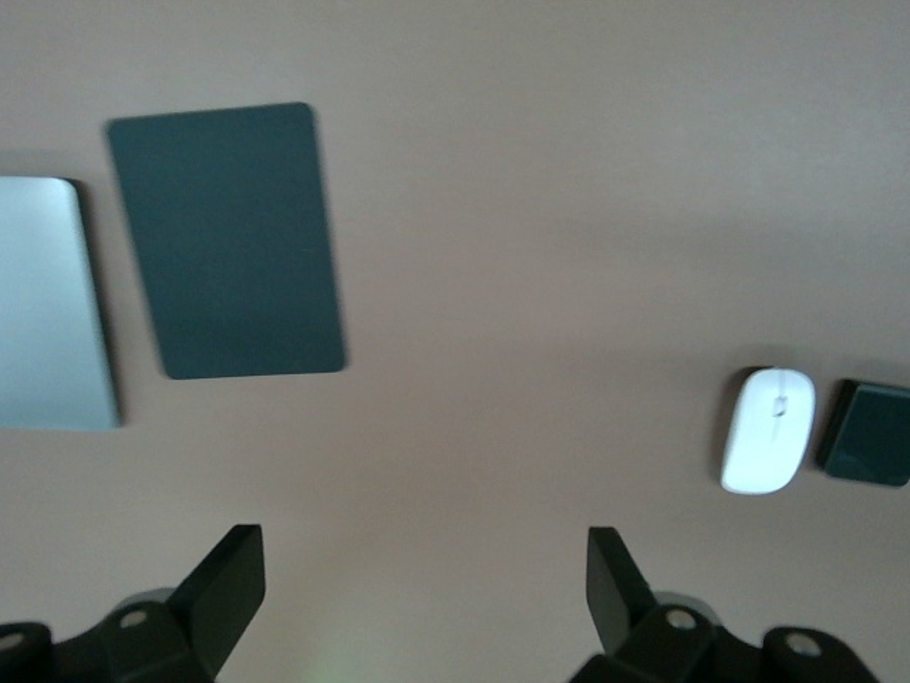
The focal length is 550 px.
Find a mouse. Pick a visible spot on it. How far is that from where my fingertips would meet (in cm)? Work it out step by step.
Where the fingertips would meet: at (424, 556), depth ≈ 16.4 cm
Mouse: at (775, 404), depth ≈ 43.2 cm
Forward = object depth − fingertip depth = 43.2 − 16.4 = 26.8 cm
Right of the fingertips ≈ 26.0 cm
Down from the fingertips ≈ -1.7 cm
Straight-line distance = √(forward² + right² + down²) = √(26.8² + 26.0² + (-1.7)²) = 37.4 cm
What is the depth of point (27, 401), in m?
0.47
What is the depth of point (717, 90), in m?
0.39
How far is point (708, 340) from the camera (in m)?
0.44
